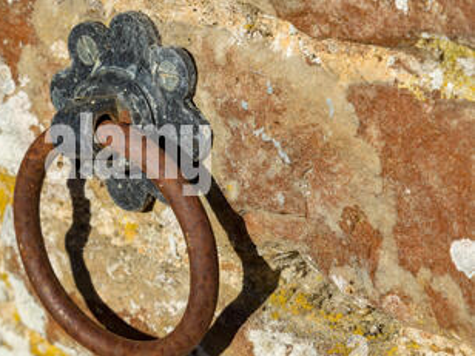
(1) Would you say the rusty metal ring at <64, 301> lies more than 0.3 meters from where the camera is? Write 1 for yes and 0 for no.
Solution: 1
